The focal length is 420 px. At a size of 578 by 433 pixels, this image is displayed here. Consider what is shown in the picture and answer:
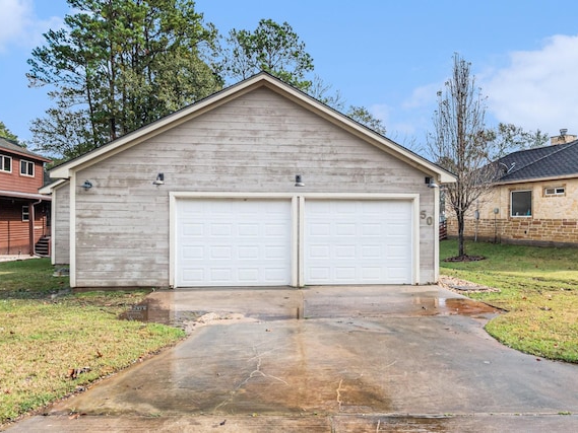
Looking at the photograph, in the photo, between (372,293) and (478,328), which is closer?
(478,328)

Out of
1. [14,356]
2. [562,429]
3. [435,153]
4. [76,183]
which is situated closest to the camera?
[562,429]

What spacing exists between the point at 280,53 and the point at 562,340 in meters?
26.5

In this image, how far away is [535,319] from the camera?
6.65 metres

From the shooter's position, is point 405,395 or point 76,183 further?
point 76,183

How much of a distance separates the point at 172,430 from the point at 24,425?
1.22m

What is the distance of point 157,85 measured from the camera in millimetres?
24680

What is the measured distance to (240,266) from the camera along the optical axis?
1014 cm

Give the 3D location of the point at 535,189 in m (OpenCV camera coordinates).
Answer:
(11.33, -1.26, 18.99)

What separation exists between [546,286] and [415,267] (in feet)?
10.8

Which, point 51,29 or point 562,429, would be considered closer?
point 562,429

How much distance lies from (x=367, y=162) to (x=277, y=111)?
2531 mm

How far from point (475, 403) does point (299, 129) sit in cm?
765

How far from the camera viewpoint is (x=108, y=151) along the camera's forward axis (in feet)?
32.0

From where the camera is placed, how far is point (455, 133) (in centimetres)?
1778

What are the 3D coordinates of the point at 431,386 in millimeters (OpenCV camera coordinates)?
(1409, 1689, 4120)

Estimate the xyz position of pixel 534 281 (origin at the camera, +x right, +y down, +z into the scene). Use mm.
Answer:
(6581, 1738, 11076)

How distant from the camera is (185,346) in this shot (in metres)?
5.58

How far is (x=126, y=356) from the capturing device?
16.5 feet

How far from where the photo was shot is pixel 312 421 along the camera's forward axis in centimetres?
341

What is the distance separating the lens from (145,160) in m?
9.94

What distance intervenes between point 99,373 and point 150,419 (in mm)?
1343

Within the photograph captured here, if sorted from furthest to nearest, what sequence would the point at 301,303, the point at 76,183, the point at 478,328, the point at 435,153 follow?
the point at 435,153 → the point at 76,183 → the point at 301,303 → the point at 478,328
